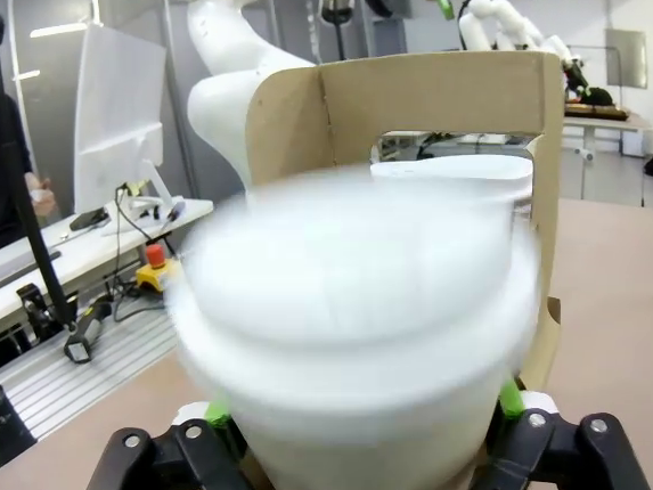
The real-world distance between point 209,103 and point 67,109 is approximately 2.30 m.
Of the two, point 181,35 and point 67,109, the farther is point 181,35.
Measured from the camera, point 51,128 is 2.14 m away.
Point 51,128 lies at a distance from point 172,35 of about 1.18 m.
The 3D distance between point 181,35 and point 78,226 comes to 2.43 m.
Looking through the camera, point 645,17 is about 3.83 m away.
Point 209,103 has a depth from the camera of 0.59 m.
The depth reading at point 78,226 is 1.02 m.
